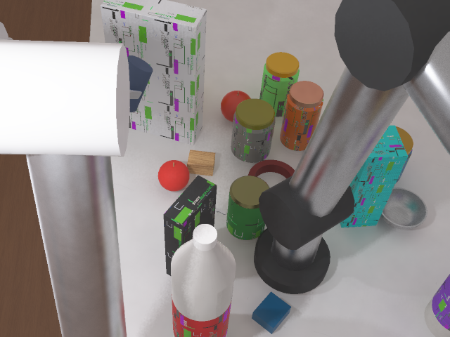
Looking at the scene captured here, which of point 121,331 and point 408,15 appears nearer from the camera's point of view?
point 408,15

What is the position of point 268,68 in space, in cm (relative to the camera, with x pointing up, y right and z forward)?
(21.1, 9.3, 119.4)

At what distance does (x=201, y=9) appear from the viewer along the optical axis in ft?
3.33

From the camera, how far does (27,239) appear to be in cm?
200.2

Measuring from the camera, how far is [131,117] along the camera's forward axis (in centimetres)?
120.7

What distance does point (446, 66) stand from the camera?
1.736 ft

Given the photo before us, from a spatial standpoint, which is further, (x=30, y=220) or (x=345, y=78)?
(x=30, y=220)

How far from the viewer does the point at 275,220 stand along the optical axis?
2.933 ft

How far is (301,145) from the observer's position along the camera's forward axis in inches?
47.26

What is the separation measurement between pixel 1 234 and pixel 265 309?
136.4 cm

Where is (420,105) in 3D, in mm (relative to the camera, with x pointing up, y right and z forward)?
(62, 194, 562)

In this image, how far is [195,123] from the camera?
117.7 centimetres

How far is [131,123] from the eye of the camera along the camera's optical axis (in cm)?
122.1

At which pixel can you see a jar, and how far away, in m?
(278,80), 1.195 m

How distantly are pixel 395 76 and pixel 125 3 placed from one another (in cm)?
61.4

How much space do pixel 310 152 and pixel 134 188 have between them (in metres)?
0.47

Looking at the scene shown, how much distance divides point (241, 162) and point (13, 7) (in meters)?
2.17

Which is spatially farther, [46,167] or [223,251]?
[223,251]
